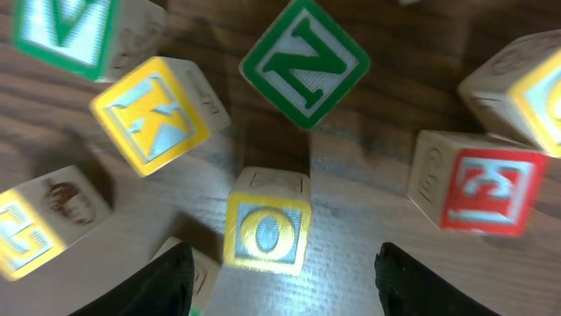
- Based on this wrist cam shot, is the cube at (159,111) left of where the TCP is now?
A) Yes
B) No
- A) Yes
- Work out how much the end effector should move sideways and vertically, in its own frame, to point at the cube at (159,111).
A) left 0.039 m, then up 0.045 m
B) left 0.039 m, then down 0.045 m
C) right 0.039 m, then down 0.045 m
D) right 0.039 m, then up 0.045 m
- A) left 0.039 m, then up 0.045 m
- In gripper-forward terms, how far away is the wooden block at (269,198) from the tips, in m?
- 0.012 m.
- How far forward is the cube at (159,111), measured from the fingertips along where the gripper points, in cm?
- 1.9 cm.
